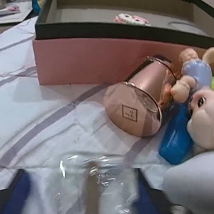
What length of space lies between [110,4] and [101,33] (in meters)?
0.231

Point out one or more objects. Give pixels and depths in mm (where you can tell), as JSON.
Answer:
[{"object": "rose-gold canister", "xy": [137, 104], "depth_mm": 124}, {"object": "striped bedspread", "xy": [6, 116], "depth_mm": 134}, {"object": "clear glass bottle", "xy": [97, 198]}]

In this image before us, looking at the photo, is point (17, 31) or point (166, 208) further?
point (17, 31)

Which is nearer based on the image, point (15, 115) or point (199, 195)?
point (199, 195)

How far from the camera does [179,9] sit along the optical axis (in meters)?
0.348

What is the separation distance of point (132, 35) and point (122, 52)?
0.017m

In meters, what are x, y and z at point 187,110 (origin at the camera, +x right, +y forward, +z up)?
(0.060, 0.137, -0.001)

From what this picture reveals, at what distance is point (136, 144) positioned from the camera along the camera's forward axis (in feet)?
0.439

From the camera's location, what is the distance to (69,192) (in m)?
0.103

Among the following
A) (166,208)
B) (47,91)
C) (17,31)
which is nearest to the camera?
(166,208)

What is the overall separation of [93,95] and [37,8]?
116.2 cm

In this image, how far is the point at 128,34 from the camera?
14.8cm

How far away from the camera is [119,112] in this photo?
0.448 ft

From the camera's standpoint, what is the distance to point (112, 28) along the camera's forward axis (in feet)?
0.468

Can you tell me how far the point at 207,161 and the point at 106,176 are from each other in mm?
61

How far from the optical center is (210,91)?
0.372 ft

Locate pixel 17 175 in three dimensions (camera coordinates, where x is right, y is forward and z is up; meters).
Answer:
(-0.048, 0.093, -0.038)

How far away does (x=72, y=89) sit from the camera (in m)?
0.165
